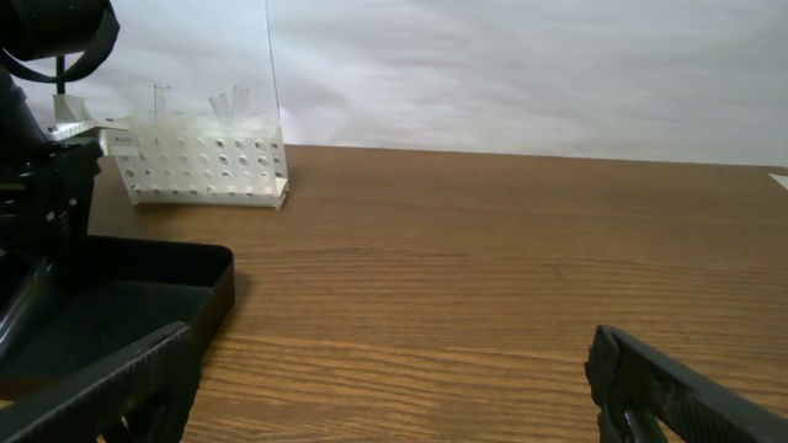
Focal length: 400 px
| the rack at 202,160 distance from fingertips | 42.2 cm. |
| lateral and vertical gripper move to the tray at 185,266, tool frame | 18.2 cm left, then 12.1 cm down. |
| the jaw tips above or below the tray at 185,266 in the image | Below. |
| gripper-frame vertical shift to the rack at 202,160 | 7.6 cm down. |
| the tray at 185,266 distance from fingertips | 30.3 cm. |
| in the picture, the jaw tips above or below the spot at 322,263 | Below. |
